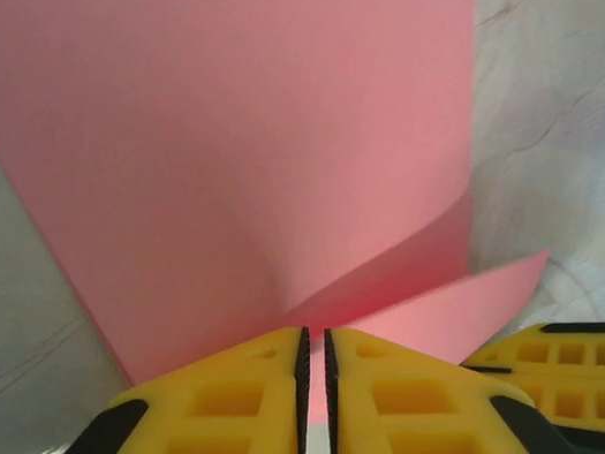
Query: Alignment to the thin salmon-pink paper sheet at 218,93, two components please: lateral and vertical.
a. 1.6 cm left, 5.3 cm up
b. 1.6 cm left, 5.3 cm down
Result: a
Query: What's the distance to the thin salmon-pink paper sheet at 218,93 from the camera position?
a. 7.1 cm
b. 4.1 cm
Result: a
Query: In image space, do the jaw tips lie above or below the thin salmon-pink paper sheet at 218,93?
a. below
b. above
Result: a
